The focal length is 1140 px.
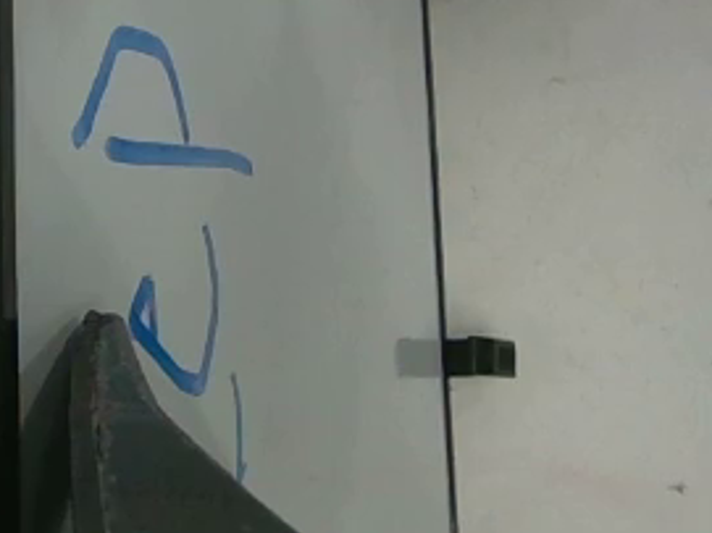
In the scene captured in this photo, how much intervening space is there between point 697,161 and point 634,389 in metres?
0.090

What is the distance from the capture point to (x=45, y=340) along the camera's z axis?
0.443ft

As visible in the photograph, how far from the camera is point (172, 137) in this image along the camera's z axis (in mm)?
181

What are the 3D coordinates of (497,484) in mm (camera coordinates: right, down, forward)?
(47, 78, 436)

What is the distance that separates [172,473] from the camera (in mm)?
90

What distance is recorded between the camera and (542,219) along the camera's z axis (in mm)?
449

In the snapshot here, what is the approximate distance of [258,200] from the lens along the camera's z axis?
0.743 ft

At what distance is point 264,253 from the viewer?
0.227m

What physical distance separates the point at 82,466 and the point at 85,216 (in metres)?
0.064

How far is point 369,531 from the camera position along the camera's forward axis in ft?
0.968

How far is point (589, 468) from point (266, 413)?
0.250 m

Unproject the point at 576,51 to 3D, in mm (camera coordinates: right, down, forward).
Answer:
(80, -82, 459)

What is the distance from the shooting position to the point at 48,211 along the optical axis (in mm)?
139

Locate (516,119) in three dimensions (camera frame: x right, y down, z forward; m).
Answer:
(0.056, -0.055, 0.449)

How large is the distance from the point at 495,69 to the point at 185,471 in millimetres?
373

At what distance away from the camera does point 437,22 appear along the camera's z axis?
44.2 cm
